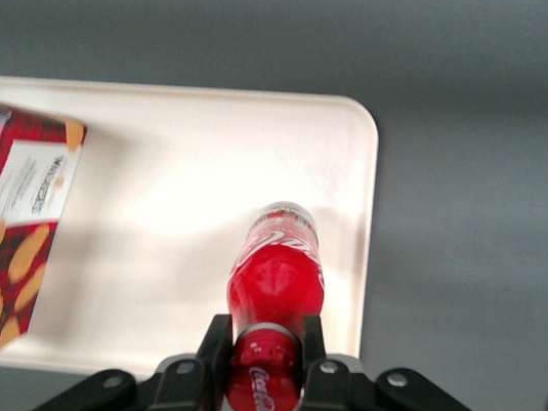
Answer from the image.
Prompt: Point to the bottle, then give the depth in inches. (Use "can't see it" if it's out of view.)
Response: (276, 268), 7in

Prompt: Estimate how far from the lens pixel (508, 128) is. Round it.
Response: roughly 13in

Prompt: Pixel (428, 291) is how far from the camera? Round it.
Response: roughly 14in

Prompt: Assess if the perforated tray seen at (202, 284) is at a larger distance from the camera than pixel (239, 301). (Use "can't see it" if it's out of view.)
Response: can't see it

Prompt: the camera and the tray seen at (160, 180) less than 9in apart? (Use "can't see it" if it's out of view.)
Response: nope

